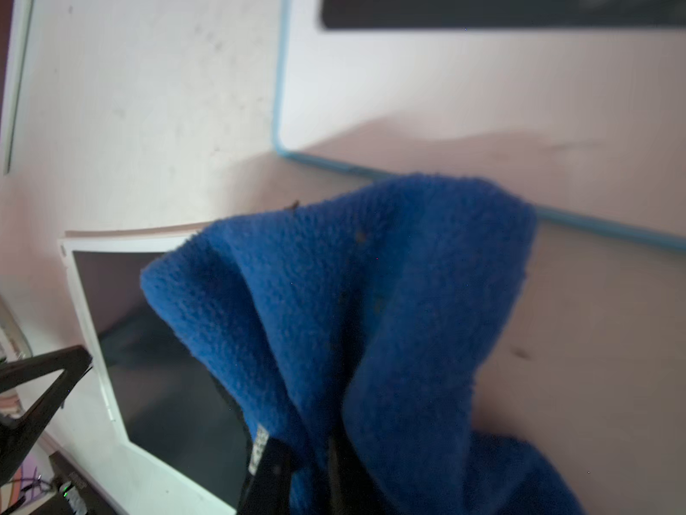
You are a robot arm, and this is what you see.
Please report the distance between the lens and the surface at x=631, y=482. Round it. 7 centimeters.
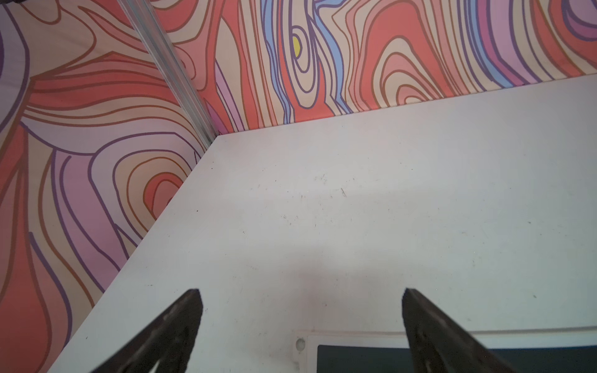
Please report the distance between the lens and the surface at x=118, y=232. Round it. 34 centimeters.
